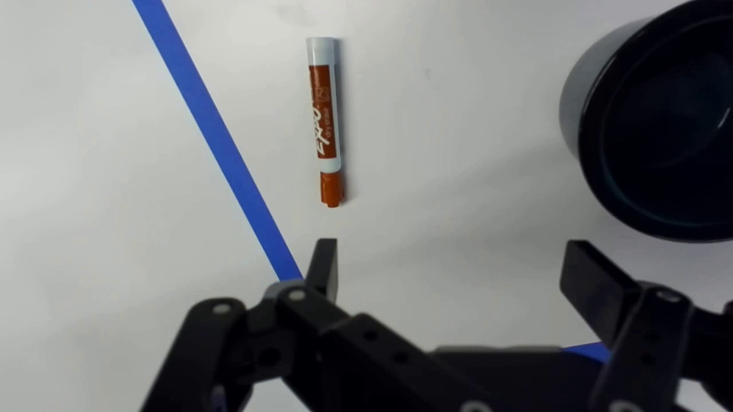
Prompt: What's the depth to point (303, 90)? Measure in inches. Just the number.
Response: 11.9

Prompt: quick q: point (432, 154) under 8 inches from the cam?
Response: no

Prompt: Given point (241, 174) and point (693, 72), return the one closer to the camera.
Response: point (693, 72)

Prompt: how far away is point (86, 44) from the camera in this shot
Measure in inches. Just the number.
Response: 13.1

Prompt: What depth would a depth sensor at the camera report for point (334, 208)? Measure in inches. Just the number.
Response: 13.1

